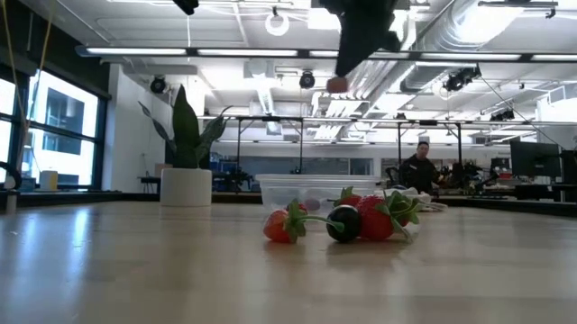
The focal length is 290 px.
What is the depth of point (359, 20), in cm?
37.4
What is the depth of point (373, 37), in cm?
39.0
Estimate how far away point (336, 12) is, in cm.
45.5
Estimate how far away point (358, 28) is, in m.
0.394
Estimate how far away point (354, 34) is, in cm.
40.0
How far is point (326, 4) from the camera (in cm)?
43.7
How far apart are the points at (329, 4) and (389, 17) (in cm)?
9.4
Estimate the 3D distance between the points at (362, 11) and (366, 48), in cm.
5.1
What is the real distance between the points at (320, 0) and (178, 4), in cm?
20.4
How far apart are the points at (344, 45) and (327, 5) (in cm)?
8.3
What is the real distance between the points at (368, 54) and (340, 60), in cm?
4.1
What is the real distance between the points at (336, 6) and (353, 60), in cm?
9.9
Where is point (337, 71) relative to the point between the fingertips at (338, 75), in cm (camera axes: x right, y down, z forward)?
-0.2, -0.4, -0.4
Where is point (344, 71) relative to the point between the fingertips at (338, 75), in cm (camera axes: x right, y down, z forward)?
0.8, -0.3, -0.8
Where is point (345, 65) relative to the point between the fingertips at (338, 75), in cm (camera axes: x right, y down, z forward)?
0.8, -1.0, -1.4
